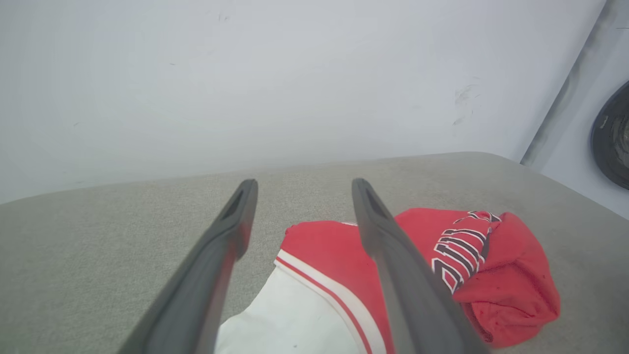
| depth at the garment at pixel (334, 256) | 24.5 centimeters |
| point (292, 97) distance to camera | 59.6 centimeters |
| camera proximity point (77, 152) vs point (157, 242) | point (157, 242) |
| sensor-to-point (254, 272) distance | 25.0 centimeters |
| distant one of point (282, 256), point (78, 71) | point (78, 71) |
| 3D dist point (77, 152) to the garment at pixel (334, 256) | 60.6 centimeters |
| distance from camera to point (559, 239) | 33.9 centimeters |
